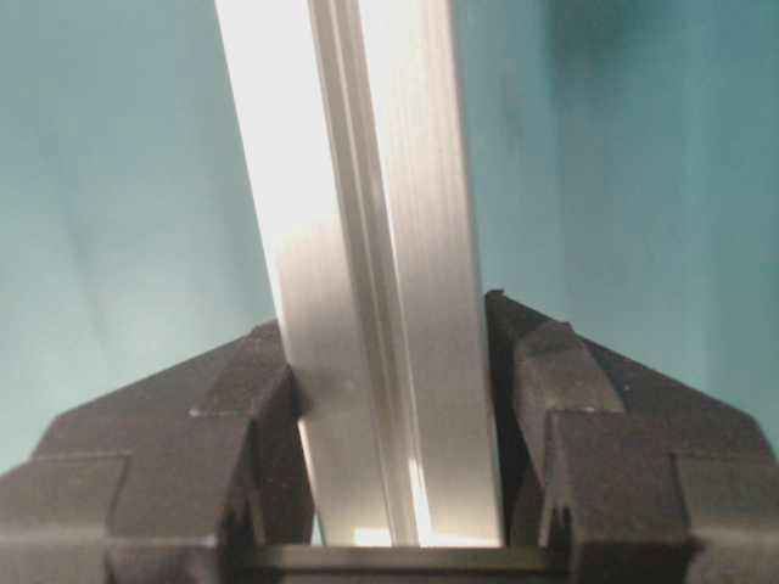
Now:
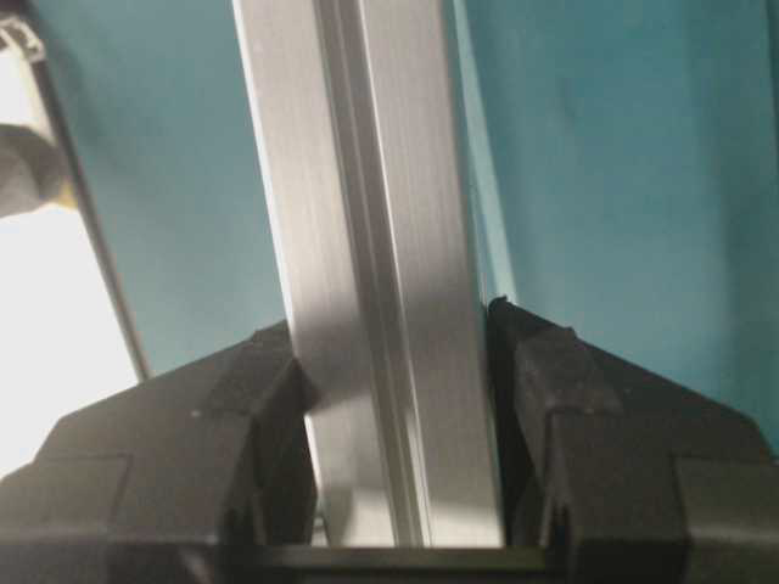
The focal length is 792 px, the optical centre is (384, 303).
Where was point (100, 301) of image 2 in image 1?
out of view
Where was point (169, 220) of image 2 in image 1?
out of view
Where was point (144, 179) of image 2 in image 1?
out of view
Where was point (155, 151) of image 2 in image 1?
out of view
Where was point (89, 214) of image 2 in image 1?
out of view
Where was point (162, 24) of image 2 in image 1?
out of view
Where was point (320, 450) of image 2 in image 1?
moved
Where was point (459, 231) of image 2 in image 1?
moved
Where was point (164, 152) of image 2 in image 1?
out of view
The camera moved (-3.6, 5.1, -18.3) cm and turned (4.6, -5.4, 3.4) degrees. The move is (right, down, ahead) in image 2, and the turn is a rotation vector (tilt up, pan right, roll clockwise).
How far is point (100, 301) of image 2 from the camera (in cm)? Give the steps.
Match in image 1: out of view, so can't triangulate
Estimated depth ≈ 58.1 cm
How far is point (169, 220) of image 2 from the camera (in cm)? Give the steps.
Match in image 1: out of view, so can't triangulate
Estimated depth ≈ 56.1 cm
